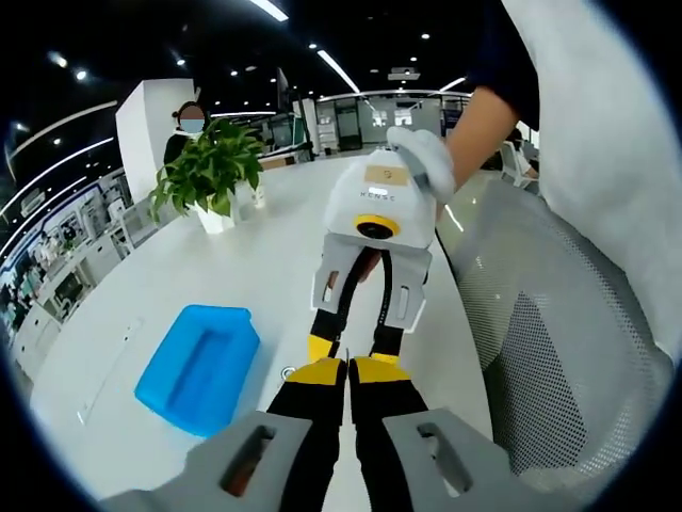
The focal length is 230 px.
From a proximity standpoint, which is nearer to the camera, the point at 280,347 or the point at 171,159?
the point at 280,347

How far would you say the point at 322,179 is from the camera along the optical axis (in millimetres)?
1016

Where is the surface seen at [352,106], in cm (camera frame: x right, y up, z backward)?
(17.3, 392.9, -494.4)

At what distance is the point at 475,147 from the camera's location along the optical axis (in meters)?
0.20

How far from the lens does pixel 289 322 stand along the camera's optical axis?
0.966 ft

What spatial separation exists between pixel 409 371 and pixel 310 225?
1.428ft

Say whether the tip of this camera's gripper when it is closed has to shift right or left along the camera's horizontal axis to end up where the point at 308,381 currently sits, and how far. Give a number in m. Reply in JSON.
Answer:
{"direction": "left", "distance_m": 0.019}

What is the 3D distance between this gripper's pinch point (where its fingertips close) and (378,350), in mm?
48

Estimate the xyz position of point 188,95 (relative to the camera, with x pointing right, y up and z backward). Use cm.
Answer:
(-241.1, 246.4, -211.6)

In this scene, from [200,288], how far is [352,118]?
601.4cm

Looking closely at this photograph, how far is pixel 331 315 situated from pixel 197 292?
1.147 ft

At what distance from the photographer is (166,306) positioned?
344 mm

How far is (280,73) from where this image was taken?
127.1 centimetres

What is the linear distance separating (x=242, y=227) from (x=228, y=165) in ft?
0.65

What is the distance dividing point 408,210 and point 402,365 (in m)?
0.18

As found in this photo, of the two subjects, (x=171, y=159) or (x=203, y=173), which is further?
(x=171, y=159)

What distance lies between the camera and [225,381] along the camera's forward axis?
18.1cm

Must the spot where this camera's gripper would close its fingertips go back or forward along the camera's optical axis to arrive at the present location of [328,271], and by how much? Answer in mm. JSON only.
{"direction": "forward", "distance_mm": 66}

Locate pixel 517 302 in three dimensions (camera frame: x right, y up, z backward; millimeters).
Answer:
(208, -56, -211)

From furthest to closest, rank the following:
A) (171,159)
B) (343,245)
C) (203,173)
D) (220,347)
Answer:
(171,159) → (203,173) → (220,347) → (343,245)

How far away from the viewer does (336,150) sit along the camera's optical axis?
551.3 cm

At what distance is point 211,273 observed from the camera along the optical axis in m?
0.43

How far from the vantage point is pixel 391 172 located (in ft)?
0.40

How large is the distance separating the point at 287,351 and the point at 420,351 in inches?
6.23

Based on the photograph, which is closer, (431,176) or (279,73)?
(431,176)

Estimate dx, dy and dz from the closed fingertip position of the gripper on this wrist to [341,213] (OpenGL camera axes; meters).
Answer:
(-0.006, 0.084, -0.015)

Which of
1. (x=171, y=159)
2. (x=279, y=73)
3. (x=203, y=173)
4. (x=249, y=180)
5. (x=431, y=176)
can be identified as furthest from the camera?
(x=279, y=73)
